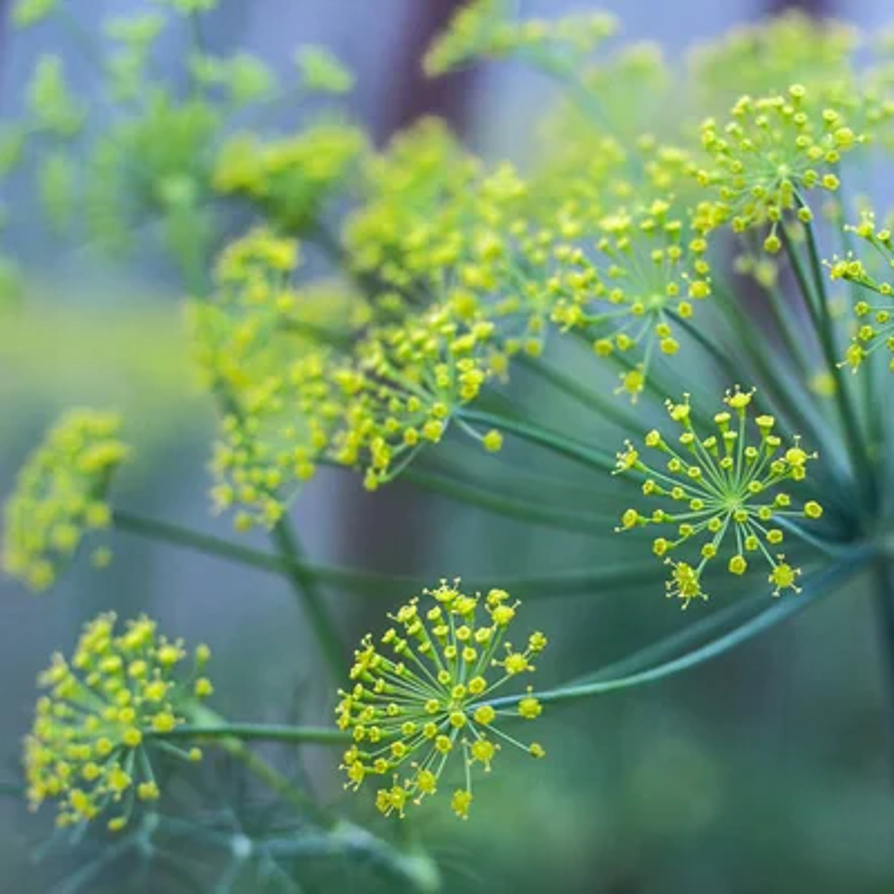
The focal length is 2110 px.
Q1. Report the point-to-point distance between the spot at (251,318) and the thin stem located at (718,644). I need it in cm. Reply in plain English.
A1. About 7.9 centimeters, straight-line.

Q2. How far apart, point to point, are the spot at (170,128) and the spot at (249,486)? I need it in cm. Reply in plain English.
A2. Close to 6.6 centimeters.

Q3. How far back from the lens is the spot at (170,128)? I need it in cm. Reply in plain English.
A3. That's 27.1 centimeters.

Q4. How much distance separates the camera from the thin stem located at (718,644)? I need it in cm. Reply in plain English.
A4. Depth: 20.0 centimeters.

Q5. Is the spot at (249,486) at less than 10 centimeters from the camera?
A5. nope

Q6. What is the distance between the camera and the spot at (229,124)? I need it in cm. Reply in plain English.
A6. The camera is 28.3 centimeters from the spot at (229,124).

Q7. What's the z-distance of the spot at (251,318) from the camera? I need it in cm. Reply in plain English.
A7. 24.7 centimeters.

